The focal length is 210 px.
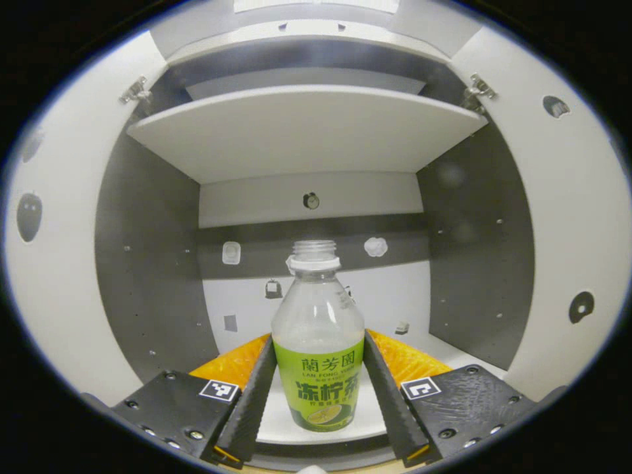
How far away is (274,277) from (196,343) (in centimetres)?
10.3

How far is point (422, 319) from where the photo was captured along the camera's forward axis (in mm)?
190

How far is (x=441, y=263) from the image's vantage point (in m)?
0.174

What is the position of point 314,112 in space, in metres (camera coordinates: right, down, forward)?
(-0.001, -0.078, 0.097)

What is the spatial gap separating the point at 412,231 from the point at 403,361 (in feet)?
0.485

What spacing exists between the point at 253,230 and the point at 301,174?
7.4 cm

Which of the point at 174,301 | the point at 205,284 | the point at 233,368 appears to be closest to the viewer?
the point at 233,368

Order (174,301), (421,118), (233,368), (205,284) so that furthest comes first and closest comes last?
(205,284), (174,301), (421,118), (233,368)

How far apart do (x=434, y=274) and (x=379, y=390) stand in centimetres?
15.2

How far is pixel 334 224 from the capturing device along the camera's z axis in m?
0.190

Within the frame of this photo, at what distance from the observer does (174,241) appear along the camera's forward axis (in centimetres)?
14.0

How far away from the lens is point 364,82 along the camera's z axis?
141 mm

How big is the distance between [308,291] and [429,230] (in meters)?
0.148

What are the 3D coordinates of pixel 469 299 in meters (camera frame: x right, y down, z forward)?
(0.127, 0.058, 0.133)

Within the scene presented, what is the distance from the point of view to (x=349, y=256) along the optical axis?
0.621 feet

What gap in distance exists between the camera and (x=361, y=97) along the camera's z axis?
84mm

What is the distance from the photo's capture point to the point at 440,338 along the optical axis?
6.55 inches

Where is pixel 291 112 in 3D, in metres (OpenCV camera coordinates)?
(-0.014, -0.076, 0.095)

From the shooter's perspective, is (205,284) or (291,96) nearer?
(291,96)

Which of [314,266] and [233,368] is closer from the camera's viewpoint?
[233,368]

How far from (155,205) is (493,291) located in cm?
25.2

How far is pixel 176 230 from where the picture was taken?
0.144 m
